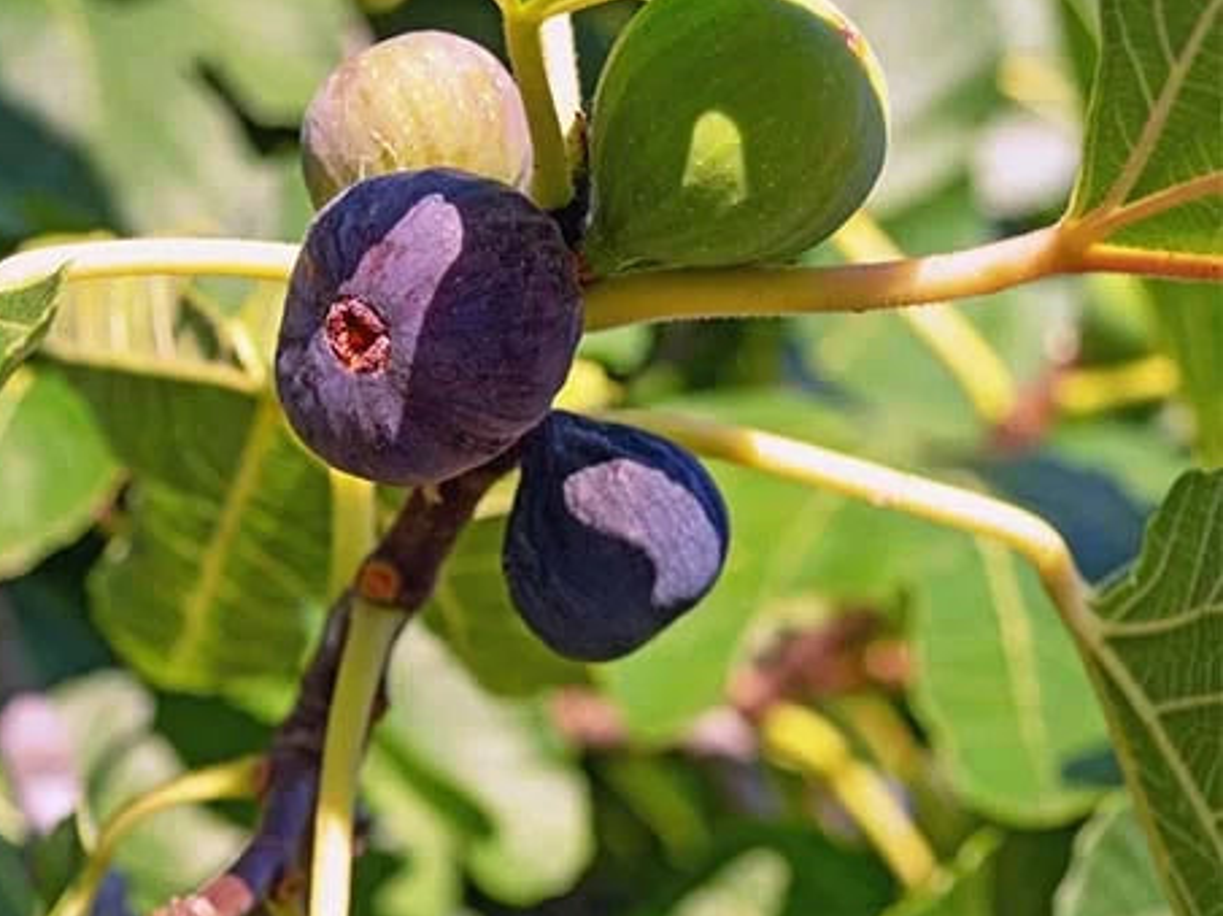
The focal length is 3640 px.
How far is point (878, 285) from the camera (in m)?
0.466
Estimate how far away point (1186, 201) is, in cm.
47.8
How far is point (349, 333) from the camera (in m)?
0.434
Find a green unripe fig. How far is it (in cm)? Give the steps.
Position in the image: (730, 125)
Edges: (589, 268), (840, 14)
Apparent size = sqrt((840 - 589)**2 + (268 - 14)**2) = 357 px
Actual size ~ 4.4 cm
Distance = focal length * actual size / apparent size = 3640 * 4.4 / 357 = 44.9 cm
